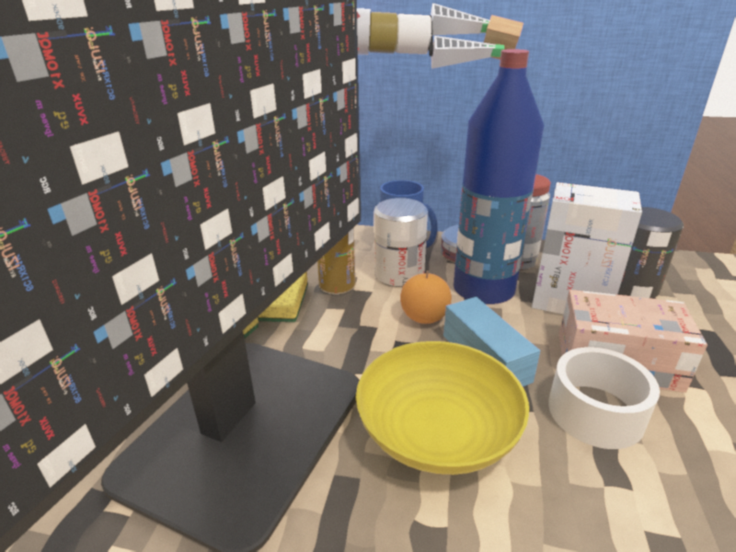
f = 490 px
1. From this vantage point, how far off is the monitor at x=169, y=252, in centimetres? A rough figure will do.
approx. 34 cm
2. Depth estimate for the bottle at x=498, y=184, please. Give it in centimetres. A rough figure will do.
approx. 58 cm
3. Figure out whether the spot at pixel x=65, y=475 or the box at x=636, y=333 is nearer the camera.
the spot at pixel x=65, y=475
4. Relative to the camera, is the spot at pixel x=683, y=235 nearer than the spot at pixel x=408, y=288? Write 1 for yes and 0 for no.
0
5. Distance of the spot at pixel x=699, y=293 from camera < 40 cm? Write 1 for yes and 0 for no.
0
6. Does the spot at pixel x=412, y=534 lie farther from the camera than the spot at pixel x=510, y=378? Write 1 for yes and 0 for no.
0
